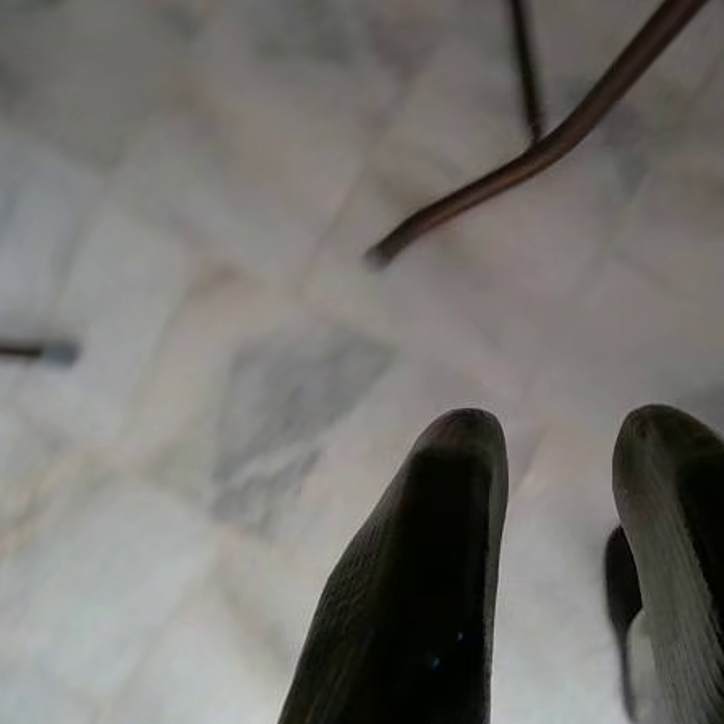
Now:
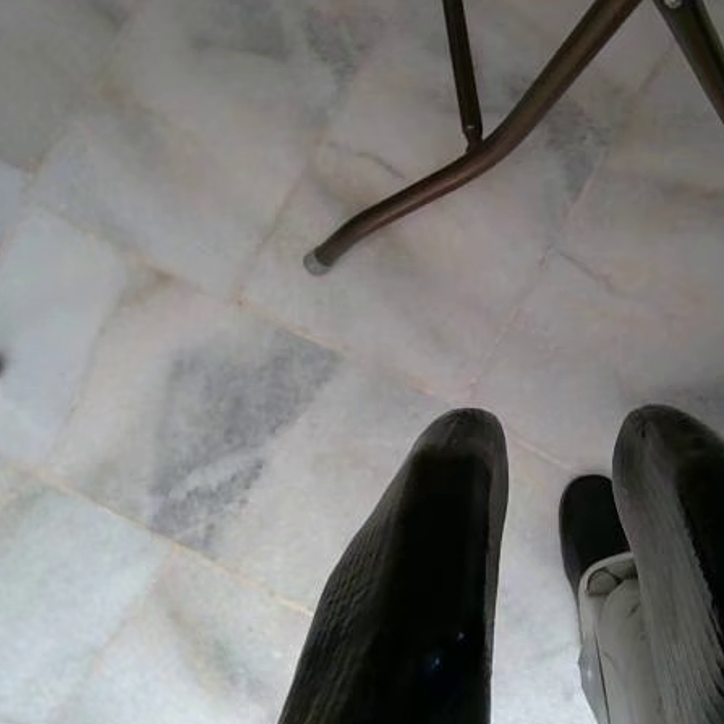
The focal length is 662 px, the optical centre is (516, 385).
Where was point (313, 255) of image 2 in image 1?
[372, 252]
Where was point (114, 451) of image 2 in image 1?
[177, 438]
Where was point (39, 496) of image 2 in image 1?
[107, 480]
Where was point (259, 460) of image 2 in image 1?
[316, 450]
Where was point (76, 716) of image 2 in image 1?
[136, 693]
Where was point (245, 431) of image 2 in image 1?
[302, 421]
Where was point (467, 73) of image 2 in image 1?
[529, 72]
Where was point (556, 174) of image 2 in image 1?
[611, 173]
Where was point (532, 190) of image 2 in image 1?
[587, 189]
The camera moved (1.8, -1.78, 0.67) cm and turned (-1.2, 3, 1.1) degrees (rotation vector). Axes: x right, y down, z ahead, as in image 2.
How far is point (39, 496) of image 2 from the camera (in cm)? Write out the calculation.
Same point in image 1: (107, 480)
Lens distortion: small
With the camera's turn undone = (107, 480) rotated by (1.2, -3, -1.1) degrees = (61, 477)
Shift in x = 61 − 39 = 22 px
Pixels from centre = 61 − 516 = -455 px
Depth = (focal length × move right − pixels from centre × move ahead) ÷ shift = (662 × 1.8 − (-455) × 0.67) ÷ 22 = (1191.6 − (-304.85)) ÷ 22 = 1496.45 ÷ 22 = 68.0 cm
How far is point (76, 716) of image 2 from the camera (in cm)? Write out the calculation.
Same point in image 1: (136, 693)
Lens distortion: small
With the camera's turn undone = (136, 693) rotated by (1.2, -3, -1.1) degrees = (99, 693)
Shift in x = 99 − 76 = 23 px
Pixels from centre = 99 − 516 = -417 px
Depth = (focal length × move right − pixels from centre × move ahead) ÷ shift = (662 × 1.8 − (-417) × 0.67) ÷ 23 = (1191.6 − (-279.39)) ÷ 23 = 1470.99 ÷ 23 = 64.0 cm
